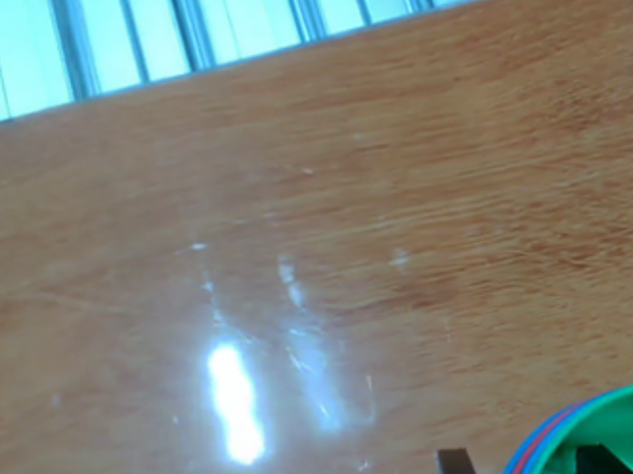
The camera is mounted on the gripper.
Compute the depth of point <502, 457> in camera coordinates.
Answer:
0.295 m.
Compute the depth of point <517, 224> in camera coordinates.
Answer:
0.318 m.
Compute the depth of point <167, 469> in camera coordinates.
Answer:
0.301 m.
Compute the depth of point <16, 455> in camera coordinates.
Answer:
0.305 m.
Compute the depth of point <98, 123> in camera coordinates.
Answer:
0.338 m.
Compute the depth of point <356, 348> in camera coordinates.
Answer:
0.309 m.
